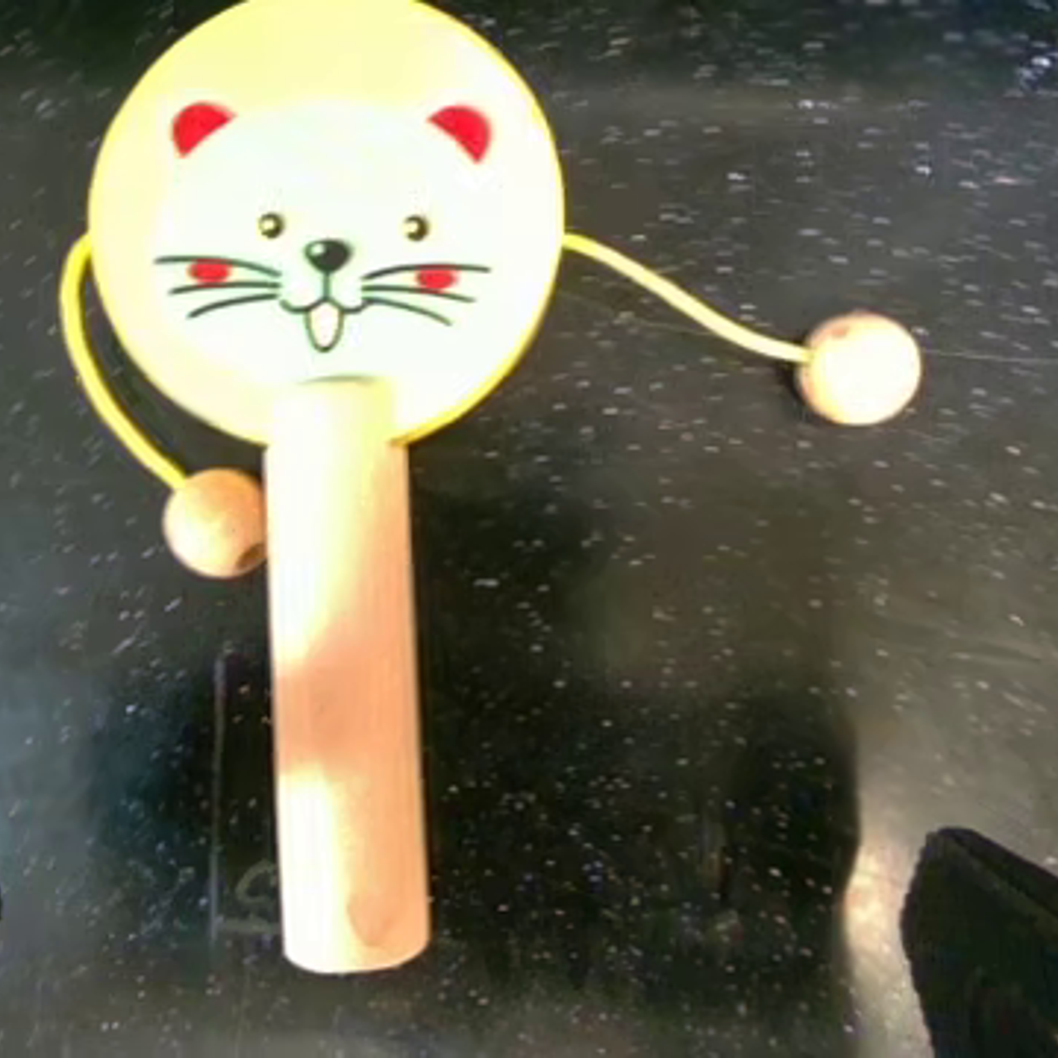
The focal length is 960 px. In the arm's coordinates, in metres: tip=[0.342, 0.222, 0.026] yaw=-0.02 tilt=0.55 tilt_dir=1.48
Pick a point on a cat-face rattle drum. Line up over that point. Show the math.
Cat-face rattle drum: pixel (324, 265)
Going straight down, the gripper lands at: (464, 778)
Offset right in the image ≈ -0.014 m
Offset up in the image ≈ 0.059 m
Image right, in the arm's axes = (cos(yaw), sin(yaw)) = (cos(-0.02), sin(-0.02)) = (1.000, -0.020)
Image up, in the arm's axes = (-sin(yaw), cos(yaw)) = (0.020, 1.000)
Move = offset right × image right + offset up × image up = -0.014 × (1.000, -0.020) + 0.059 × (0.020, 1.000) = (-0.013, 0.059) m
Target = tip + move = (0.342, 0.222) + (-0.013, 0.059) = (0.329, 0.281) m
Length of the move = √((-0.013)² + 0.059²) = 0.060 m
Lined up before the move (within 0.02 m)? 0.060 ≥ 0.02, so no
